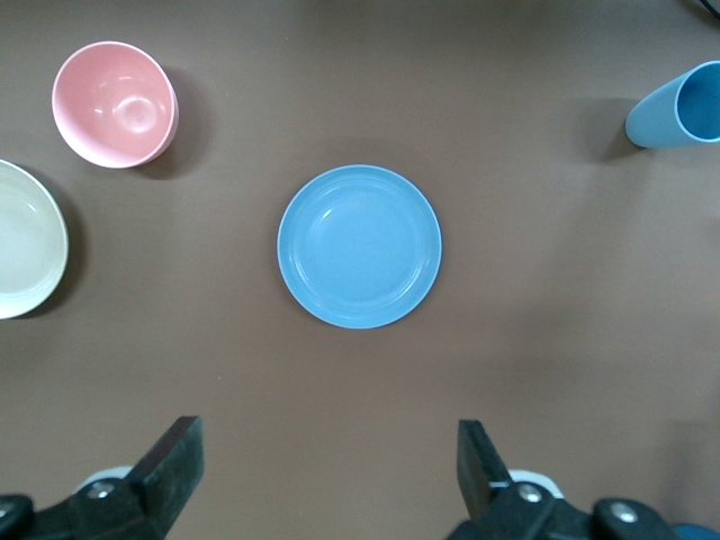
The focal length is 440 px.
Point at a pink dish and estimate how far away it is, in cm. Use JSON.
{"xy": [114, 95], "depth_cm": 51.1}
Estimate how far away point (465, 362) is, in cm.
57.0
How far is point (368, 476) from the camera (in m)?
0.589
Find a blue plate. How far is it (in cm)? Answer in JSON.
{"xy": [358, 239], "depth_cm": 54.7}
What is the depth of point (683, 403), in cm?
57.7
